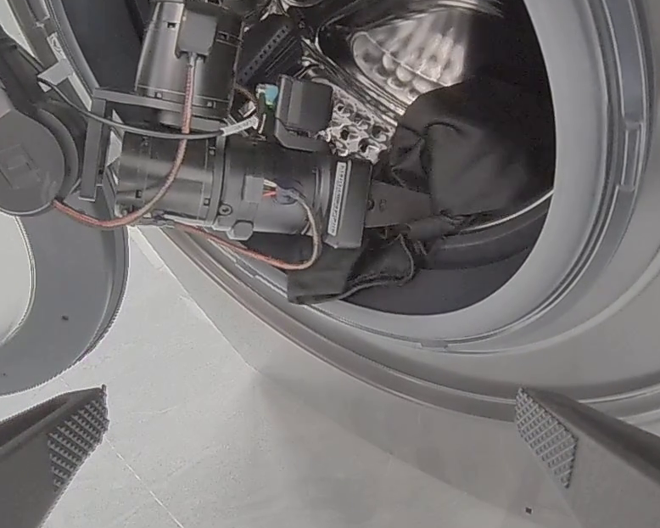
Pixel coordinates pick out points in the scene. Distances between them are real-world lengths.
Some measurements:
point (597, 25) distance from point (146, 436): 735 mm
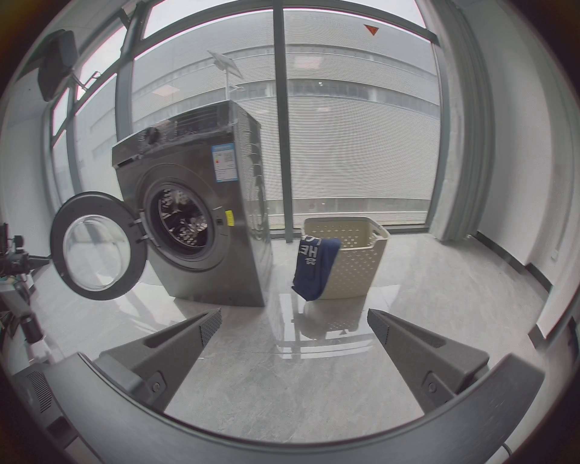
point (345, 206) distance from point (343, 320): 929 mm
